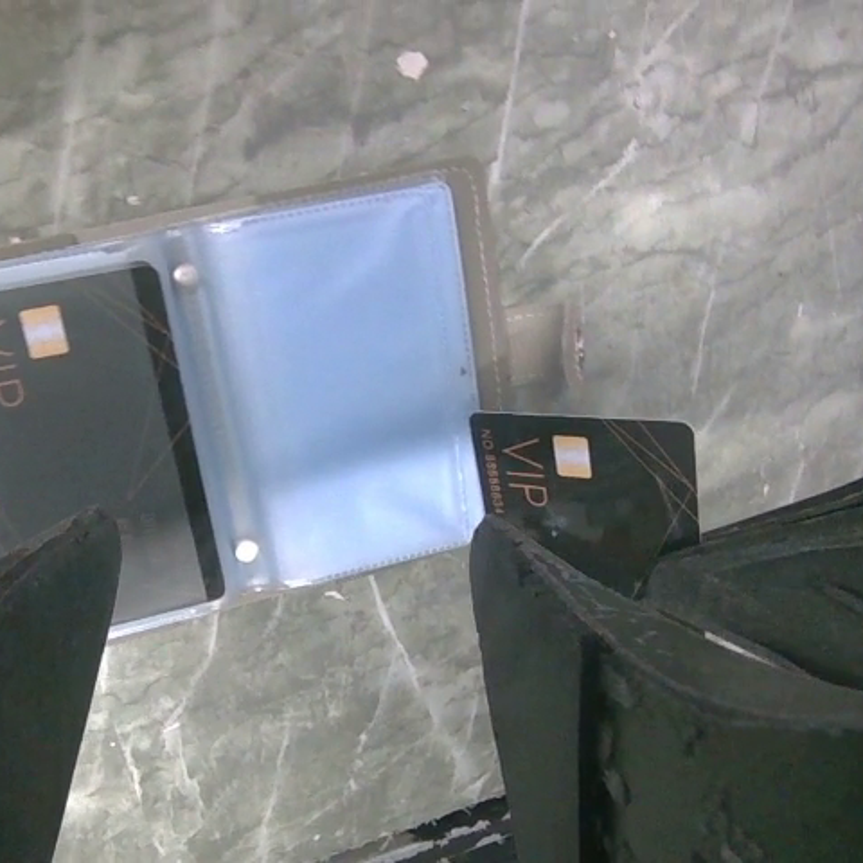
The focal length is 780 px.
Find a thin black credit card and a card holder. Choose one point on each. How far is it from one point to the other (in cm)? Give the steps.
Thin black credit card: at (587, 477), depth ≈ 18.4 cm
Card holder: at (301, 304), depth ≈ 18.8 cm
Offset in the image plane ≈ 8.0 cm
Depth offset = 18.8 - 18.4 = 0.4 cm
Total distance = √(offset in the image plane² + depth offset²) = √(8.0² + 0.4²) = 8.0 cm
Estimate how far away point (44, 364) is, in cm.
17.5
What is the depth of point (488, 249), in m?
0.201
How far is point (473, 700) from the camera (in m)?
0.243
